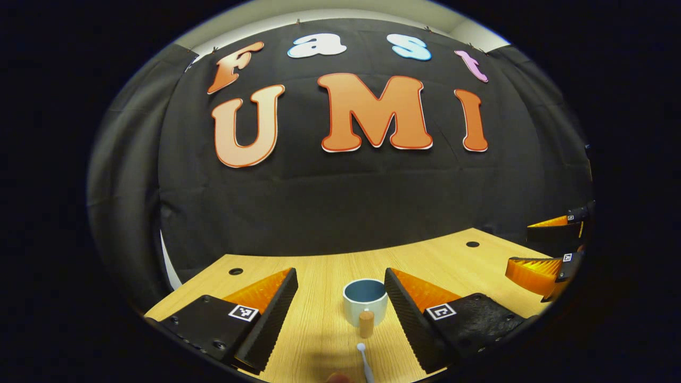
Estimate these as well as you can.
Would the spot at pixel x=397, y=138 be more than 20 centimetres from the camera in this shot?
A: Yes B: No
A
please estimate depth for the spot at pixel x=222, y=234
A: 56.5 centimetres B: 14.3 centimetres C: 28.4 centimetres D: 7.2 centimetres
A
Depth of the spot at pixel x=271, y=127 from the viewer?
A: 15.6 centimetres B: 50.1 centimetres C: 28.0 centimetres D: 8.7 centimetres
B
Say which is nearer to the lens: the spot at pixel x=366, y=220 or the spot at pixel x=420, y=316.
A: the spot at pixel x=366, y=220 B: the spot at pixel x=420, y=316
B
